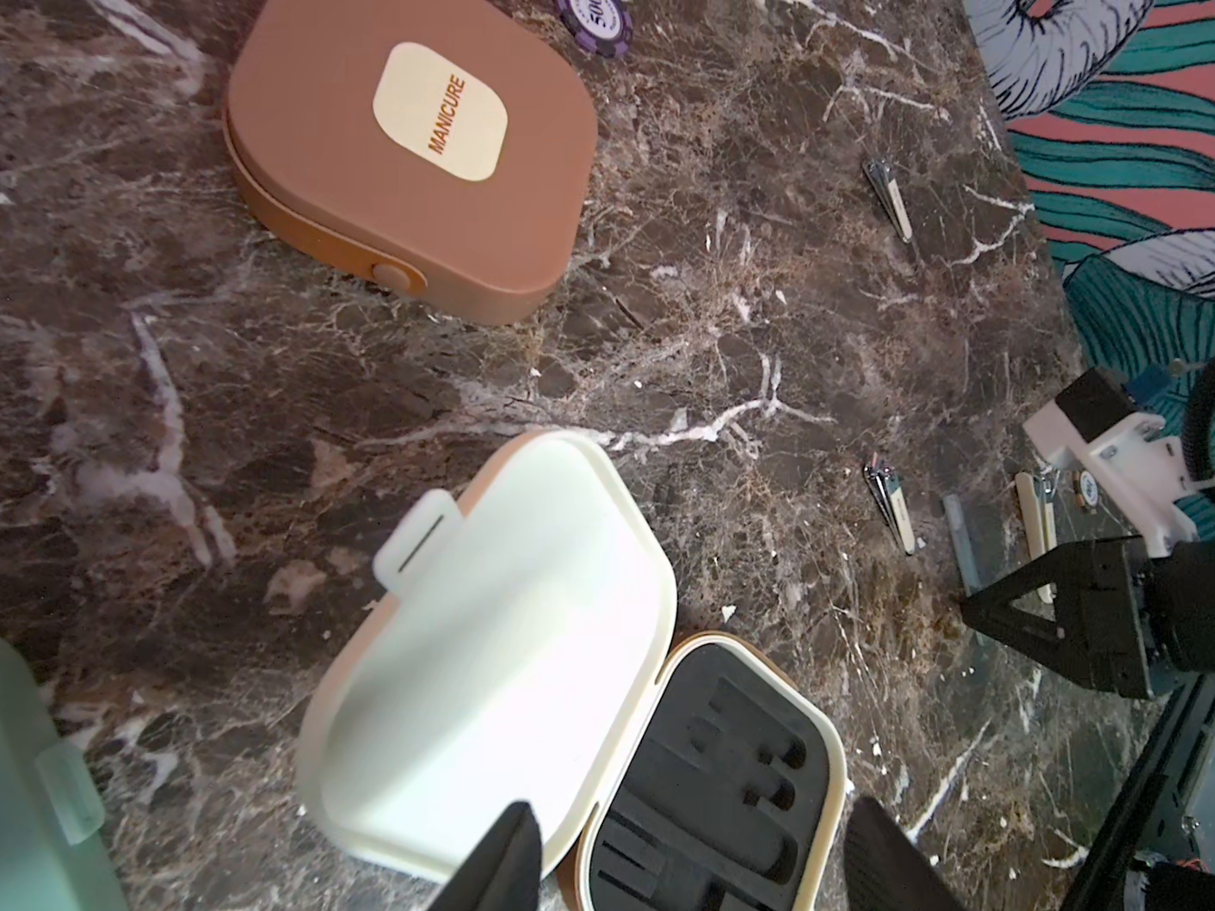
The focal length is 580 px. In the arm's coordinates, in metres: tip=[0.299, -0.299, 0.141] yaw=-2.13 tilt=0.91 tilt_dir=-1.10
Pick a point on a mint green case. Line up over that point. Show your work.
Mint green case: pixel (0, 897)
Where the gripper would land: (514, 762)
Gap right in the image ≈ -0.100 m
Gap up in the image ≈ -0.018 m
Image right, in the arm's axes = (cos(yaw), sin(yaw)) = (cos(-2.13), sin(-2.13)) = (-0.531, -0.848)
Image up, in the arm's axes = (-sin(yaw), cos(yaw)) = (0.848, -0.531)
Move = gap right * image right + gap up * image up = -0.100 * (-0.531, -0.848) + (-0.018) * (0.848, -0.531) = (0.038, 0.094) m
Goal = tip + move = (0.299, -0.299) + (0.038, 0.094) = (0.337, -0.205) m
Distance to move = sqrt(0.038^2 + 0.094^2) = 0.101 m
Lined up to begin with (within 0.02 m)? 0.101 >= 0.02, so no
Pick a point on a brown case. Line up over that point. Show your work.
Brown case: pixel (447, 217)
Where the gripper would land: (514, 762)
Gap right in the image ≈ -0.034 m
Gap up in the image ≈ 0.160 m
Image right, in the arm's axes = (cos(yaw), sin(yaw)) = (cos(-2.13), sin(-2.13)) = (-0.531, -0.848)
Image up, in the arm's axes = (-sin(yaw), cos(yaw)) = (0.848, -0.531)
Move = gap right * image right + gap up * image up = -0.034 * (-0.531, -0.848) + 0.160 * (0.848, -0.531) = (0.154, -0.056) m
Goal = tip + move = (0.299, -0.299) + (0.154, -0.056) = (0.453, -0.355) m
Distance to move = sqrt(0.154^2 + (-0.056)^2) = 0.164 m
Lined up to begin with (within 0.02 m)? 0.164 >= 0.02, so no
